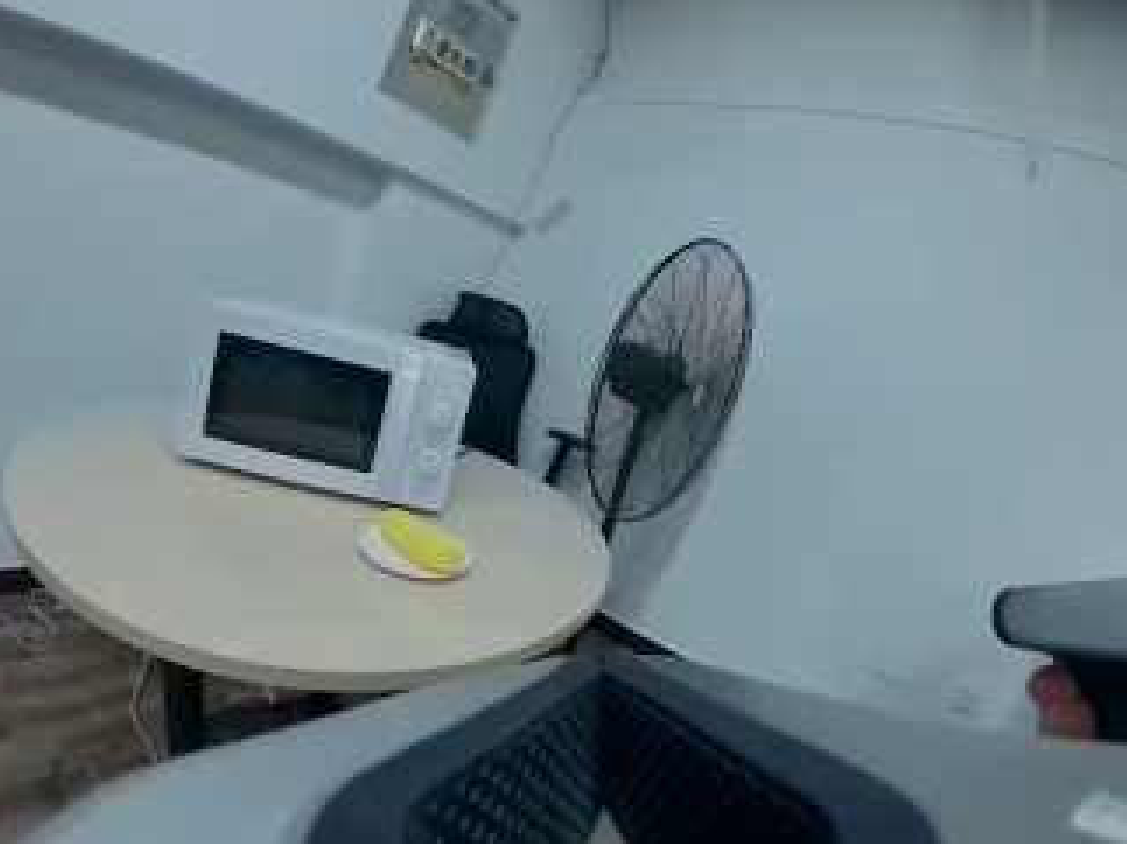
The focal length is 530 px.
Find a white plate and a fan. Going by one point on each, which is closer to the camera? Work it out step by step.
White plate: at (379, 555), depth ≈ 65.6 cm
Fan: at (666, 386), depth ≈ 140.3 cm
Comparison: 65.6 < 140.3
Closer: white plate
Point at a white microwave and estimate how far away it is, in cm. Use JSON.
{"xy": [292, 397], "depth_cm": 74.7}
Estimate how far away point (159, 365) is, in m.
1.297
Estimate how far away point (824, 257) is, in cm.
163.5
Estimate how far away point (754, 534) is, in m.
1.711
